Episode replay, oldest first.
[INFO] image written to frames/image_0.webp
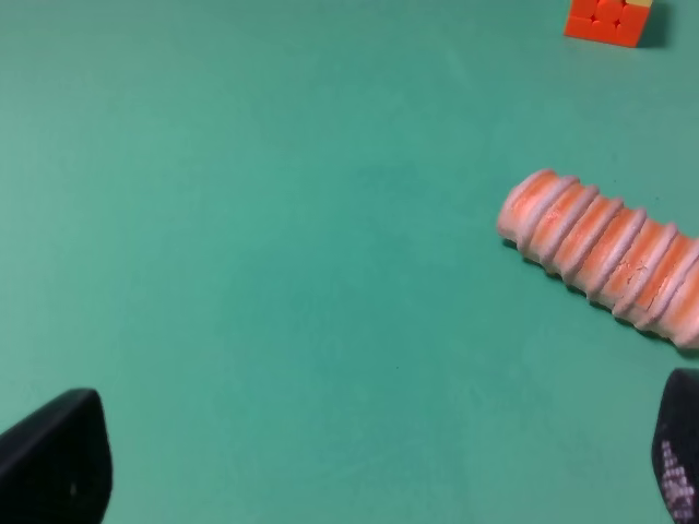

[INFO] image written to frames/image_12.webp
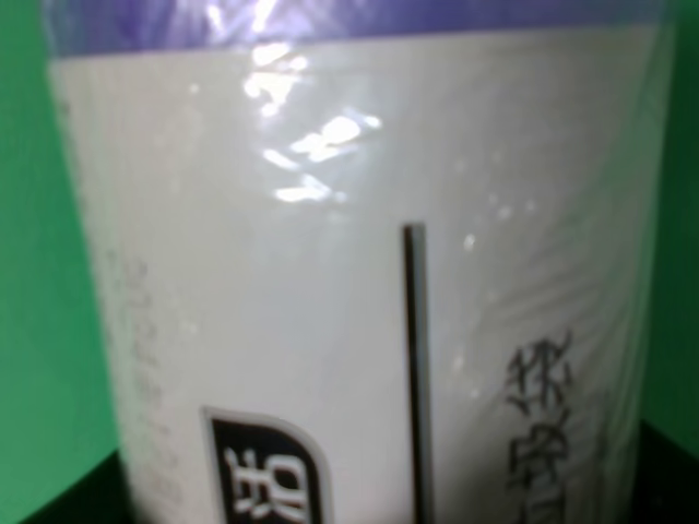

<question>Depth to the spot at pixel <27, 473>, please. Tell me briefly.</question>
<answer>I'd say 167 millimeters.</answer>
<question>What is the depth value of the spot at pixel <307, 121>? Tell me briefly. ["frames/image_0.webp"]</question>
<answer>It's about 476 millimeters away.</answer>
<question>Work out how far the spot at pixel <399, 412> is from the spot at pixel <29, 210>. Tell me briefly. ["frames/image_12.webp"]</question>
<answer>Estimated: 114 millimeters.</answer>
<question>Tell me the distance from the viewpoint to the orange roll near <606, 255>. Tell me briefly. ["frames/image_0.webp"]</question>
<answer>It's roughly 369 millimeters from the lens.</answer>
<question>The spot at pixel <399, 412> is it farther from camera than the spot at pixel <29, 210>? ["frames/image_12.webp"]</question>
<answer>no</answer>
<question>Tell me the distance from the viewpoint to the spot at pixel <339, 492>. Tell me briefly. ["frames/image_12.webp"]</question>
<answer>About 73 millimeters from the camera.</answer>
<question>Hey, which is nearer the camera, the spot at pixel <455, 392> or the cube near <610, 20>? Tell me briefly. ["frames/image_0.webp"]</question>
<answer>Going with the spot at pixel <455, 392>.</answer>
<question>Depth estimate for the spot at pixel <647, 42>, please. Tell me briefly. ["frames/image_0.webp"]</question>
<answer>About 518 millimeters from the camera.</answer>
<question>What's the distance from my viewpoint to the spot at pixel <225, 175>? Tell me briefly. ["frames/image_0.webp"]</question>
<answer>About 450 millimeters from the camera.</answer>
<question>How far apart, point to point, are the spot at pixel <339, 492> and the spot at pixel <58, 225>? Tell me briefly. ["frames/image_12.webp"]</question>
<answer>Approximately 107 millimeters.</answer>
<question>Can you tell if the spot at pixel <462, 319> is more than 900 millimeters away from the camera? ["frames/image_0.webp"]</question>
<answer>no</answer>
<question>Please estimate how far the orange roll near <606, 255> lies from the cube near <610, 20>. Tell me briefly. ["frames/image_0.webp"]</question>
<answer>Roughly 227 millimeters in a straight line.</answer>
